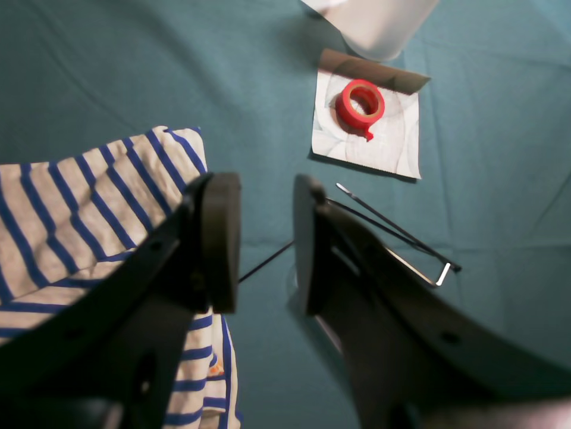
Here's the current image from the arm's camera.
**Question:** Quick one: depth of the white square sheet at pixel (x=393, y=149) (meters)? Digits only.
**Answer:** 0.348

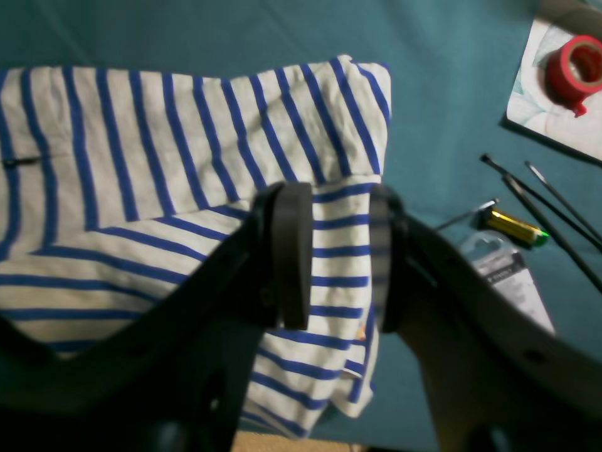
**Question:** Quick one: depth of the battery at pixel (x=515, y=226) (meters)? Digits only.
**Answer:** 0.239

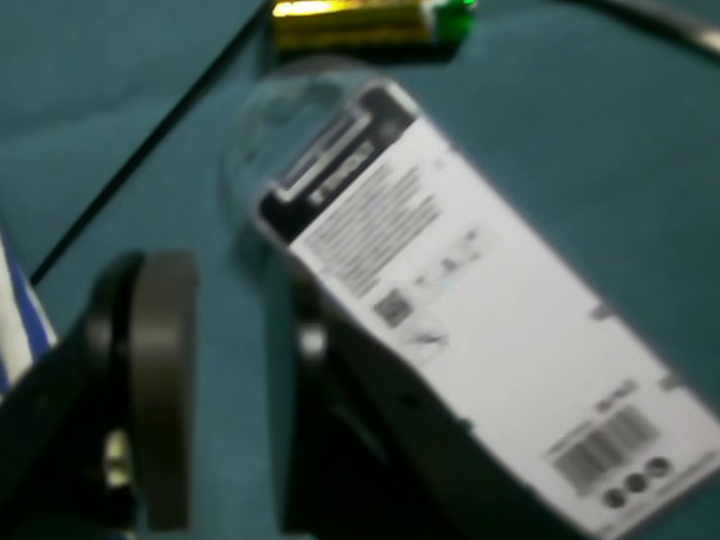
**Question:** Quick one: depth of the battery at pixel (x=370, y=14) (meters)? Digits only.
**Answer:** 0.174

